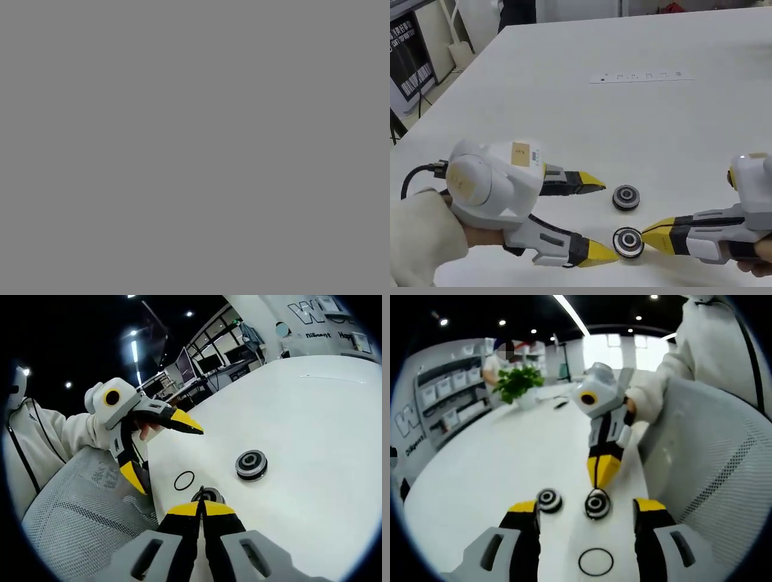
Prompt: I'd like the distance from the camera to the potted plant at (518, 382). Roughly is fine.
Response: The potted plant at (518, 382) lies at roughly 25 inches from the camera.

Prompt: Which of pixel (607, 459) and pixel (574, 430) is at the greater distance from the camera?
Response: In this photo, of pixel (607, 459) and pixel (574, 430), the more distant one is pixel (574, 430).

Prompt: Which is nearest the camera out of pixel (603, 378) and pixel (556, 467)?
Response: Of pixel (556, 467) and pixel (603, 378), the one nearer the lens is pixel (603, 378).

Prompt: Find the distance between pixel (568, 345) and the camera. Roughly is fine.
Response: The camera sees pixel (568, 345) at a depth of 158 inches.

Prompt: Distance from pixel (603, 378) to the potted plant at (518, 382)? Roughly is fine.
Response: Measured in 3D, the distance from the potted plant at (518, 382) to pixel (603, 378) is 26 inches.

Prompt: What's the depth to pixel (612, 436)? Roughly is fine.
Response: Pixel (612, 436) has a depth from the camera of 7 inches.

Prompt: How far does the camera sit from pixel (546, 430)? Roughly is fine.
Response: The distance from the camera to pixel (546, 430) comes out to 17 inches.

